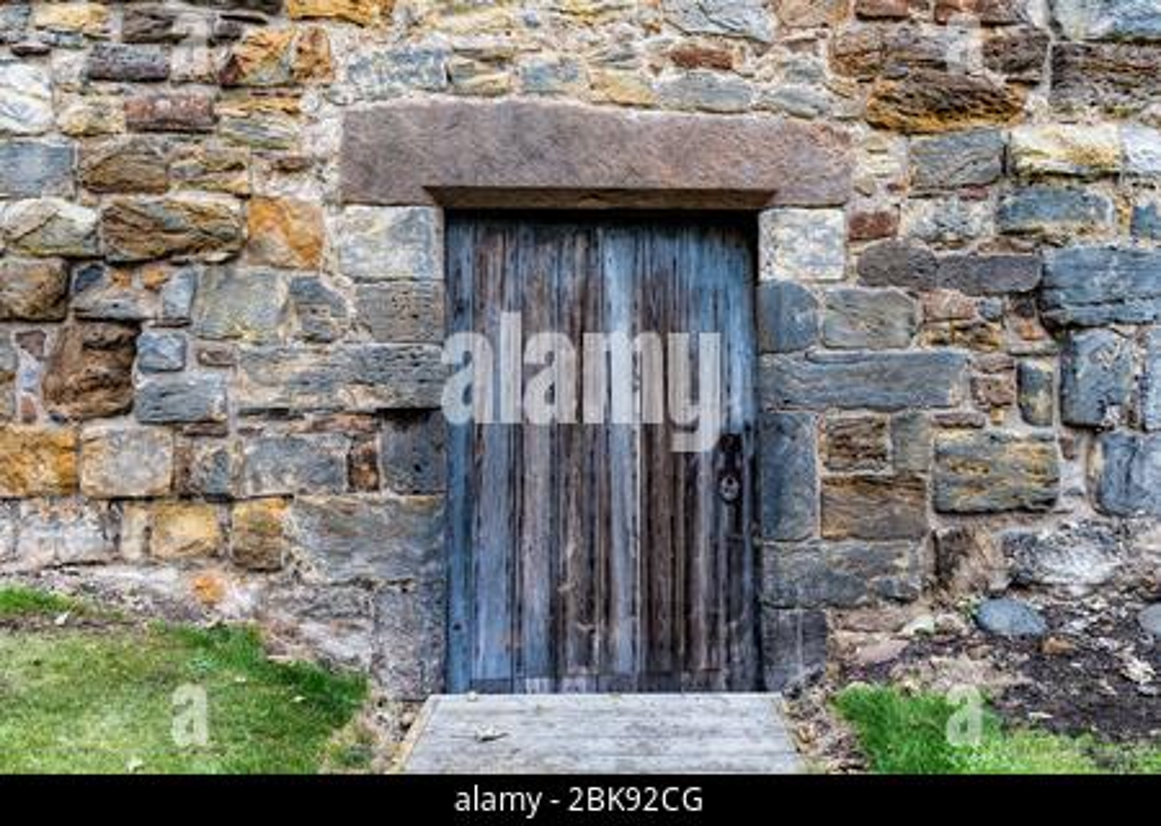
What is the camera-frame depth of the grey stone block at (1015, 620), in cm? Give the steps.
Edges: (974, 618), (1045, 618)
Actual size across the view ≈ 24.0 cm
Size in pixels = 1045 − 974 = 71 px
Focal length ≈ 1130 px
Depth = focal length × actual size / size in pixels = 1130 × 24.0 / 71 = 382.0 cm
